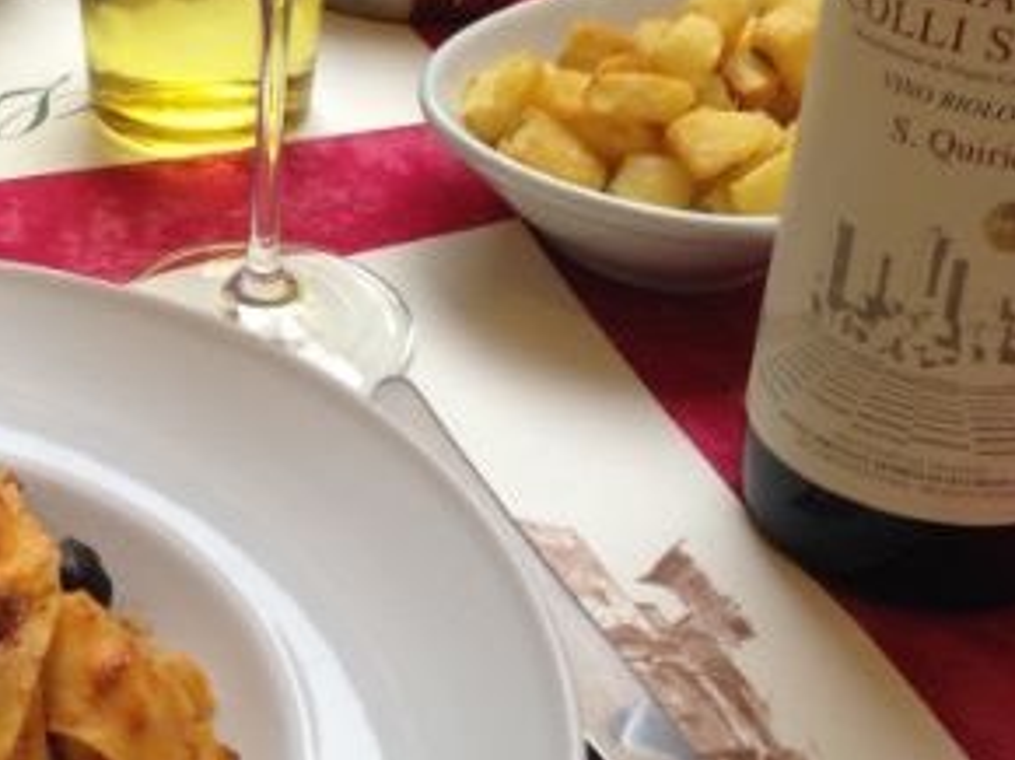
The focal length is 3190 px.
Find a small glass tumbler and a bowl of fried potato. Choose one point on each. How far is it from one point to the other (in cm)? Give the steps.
Small glass tumbler: pixel (166, 5), depth ≈ 83.3 cm
Bowl of fried potato: pixel (642, 113), depth ≈ 77.1 cm
Difference in the image plane ≈ 12.1 cm
Depth difference = 83.3 - 77.1 = 6.2 cm
Straight-line distance = √(difference in the image plane² + depth difference²) = √(12.1² + 6.2²) = 13.6 cm
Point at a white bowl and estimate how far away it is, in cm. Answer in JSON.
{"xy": [582, 208], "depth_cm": 75.4}
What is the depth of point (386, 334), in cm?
76.7
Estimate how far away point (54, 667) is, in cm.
61.5
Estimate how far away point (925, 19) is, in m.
0.621
